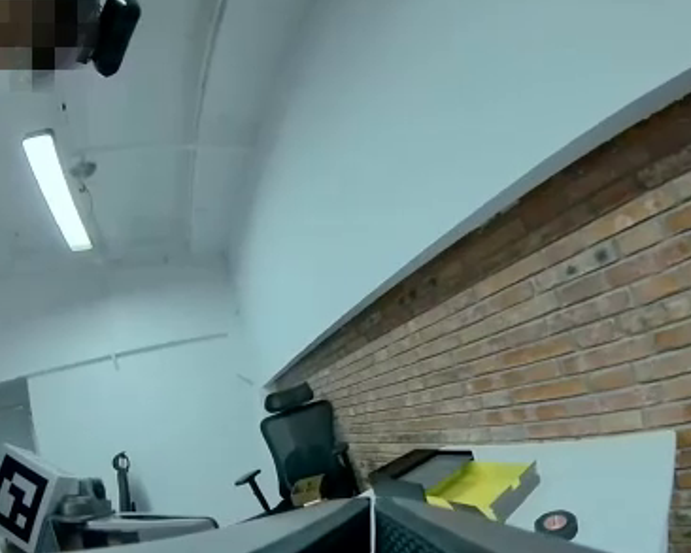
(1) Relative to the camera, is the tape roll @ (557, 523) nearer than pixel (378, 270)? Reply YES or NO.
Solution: YES.
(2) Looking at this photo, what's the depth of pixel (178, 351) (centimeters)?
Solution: Approximately 274.3cm.
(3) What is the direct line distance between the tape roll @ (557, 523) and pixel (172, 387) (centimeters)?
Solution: Approximately 316.7cm.
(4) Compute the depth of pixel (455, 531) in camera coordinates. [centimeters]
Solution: Approximately 5.9cm.
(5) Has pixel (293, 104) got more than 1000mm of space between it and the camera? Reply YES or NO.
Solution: YES.
